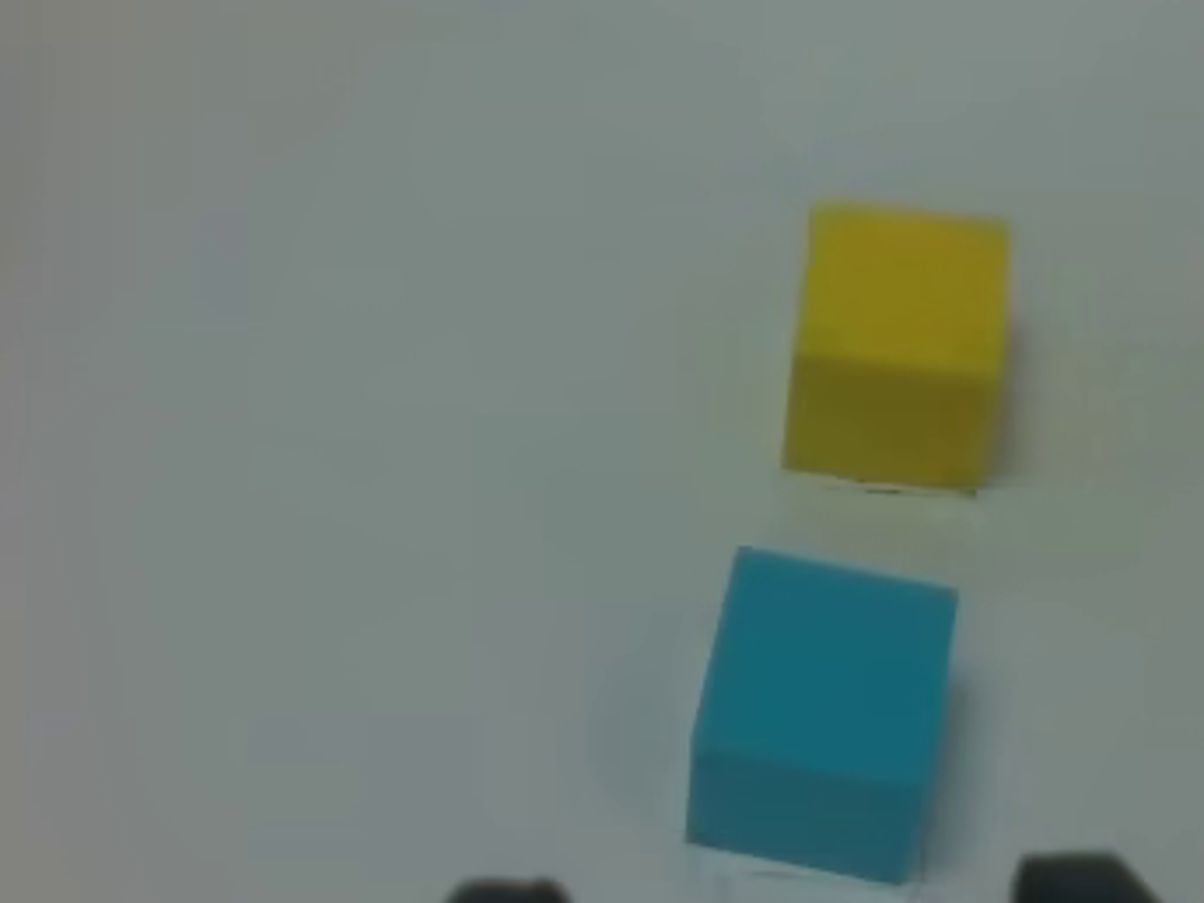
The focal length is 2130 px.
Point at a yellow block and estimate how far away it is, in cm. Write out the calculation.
Pixel: (901, 341)
Opposite edges: (887, 485), (914, 210)
Apparent size = √((914 - 887)² + (485 - 210)²) = 276 px
Physical size ≈ 5.6 cm
Distance = focal length · physical size / apparent size = 2130 · 5.6 / 276 = 43.2 cm
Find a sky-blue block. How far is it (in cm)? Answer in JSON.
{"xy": [820, 705], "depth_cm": 36.6}
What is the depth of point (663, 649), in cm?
40.9
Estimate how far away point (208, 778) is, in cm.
38.7
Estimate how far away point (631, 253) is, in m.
0.47
